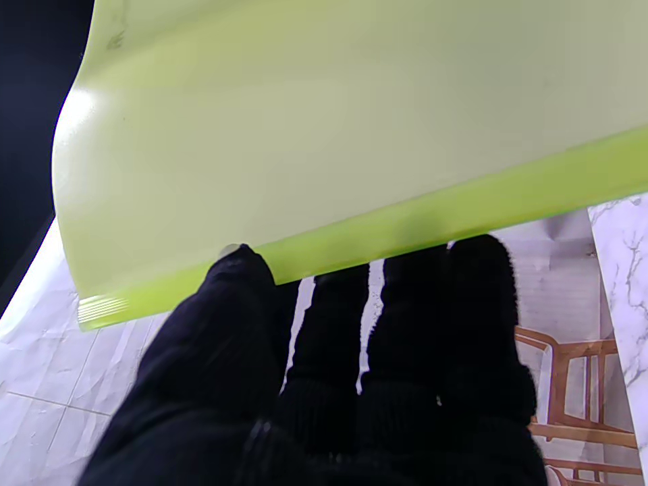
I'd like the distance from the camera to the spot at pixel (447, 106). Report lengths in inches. 5.2 in
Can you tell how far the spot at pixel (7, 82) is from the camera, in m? 1.974 m
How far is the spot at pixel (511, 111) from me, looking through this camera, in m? 0.124 m
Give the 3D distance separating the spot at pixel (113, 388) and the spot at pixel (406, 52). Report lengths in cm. 70.4 cm
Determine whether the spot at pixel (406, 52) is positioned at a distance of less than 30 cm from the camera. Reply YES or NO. YES
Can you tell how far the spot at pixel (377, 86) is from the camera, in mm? 146 mm
